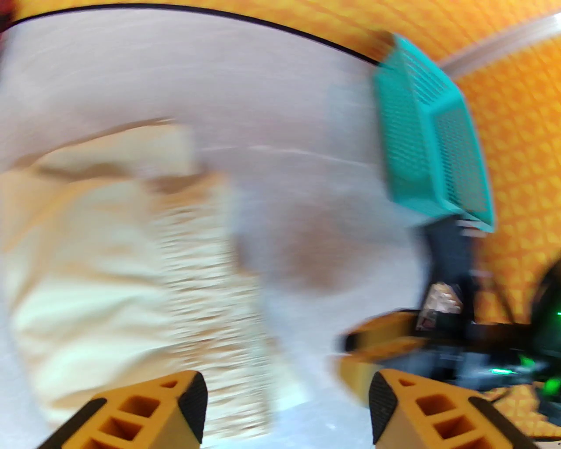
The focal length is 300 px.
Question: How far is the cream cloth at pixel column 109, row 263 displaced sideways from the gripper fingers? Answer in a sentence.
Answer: Lining my fingers up with the cream cloth at pixel column 109, row 263 takes a sideways move of 13.4 cm left.

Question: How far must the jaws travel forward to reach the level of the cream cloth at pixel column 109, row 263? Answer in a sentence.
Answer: The remaining forward travel before the fingers are even with the cream cloth at pixel column 109, row 263 is 12.5 cm.

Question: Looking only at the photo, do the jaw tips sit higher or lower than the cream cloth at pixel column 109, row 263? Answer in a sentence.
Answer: The jaw tips are lower in the photo.

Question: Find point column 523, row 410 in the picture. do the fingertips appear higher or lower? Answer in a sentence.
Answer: In the picture, the fingertips appear higher than point column 523, row 410.

